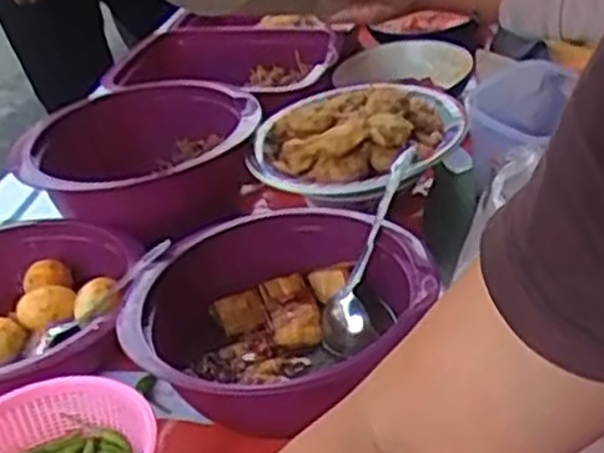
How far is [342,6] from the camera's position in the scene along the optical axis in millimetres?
713

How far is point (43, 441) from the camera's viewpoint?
1.917 feet

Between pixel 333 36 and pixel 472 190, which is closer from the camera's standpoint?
pixel 472 190

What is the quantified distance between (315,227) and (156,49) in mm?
488

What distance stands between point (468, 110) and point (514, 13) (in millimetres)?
156

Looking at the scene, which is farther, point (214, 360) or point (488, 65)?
point (488, 65)

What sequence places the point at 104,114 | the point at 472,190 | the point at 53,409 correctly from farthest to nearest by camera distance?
the point at 104,114 → the point at 472,190 → the point at 53,409

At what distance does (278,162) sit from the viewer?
805mm

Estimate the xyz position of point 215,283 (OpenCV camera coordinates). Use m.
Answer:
(-0.072, 0.048, 0.718)

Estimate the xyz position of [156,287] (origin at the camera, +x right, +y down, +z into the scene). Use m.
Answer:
(-0.116, 0.049, 0.698)

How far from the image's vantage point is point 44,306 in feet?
2.475

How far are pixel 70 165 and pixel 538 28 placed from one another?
20.69 inches

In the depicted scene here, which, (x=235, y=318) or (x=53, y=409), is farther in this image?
(x=235, y=318)

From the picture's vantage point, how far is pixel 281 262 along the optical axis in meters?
0.733

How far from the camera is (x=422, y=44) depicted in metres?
1.019

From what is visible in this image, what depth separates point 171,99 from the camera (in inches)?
36.61

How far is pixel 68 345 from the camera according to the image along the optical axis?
657 millimetres

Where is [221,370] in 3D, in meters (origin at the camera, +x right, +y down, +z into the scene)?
(-0.062, 0.112, 0.671)

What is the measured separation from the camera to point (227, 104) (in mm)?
903

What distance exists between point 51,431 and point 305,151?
334mm

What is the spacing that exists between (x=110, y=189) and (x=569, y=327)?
0.572 meters

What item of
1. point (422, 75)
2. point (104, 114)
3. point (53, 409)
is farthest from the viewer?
point (422, 75)

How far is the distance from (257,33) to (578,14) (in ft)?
1.799
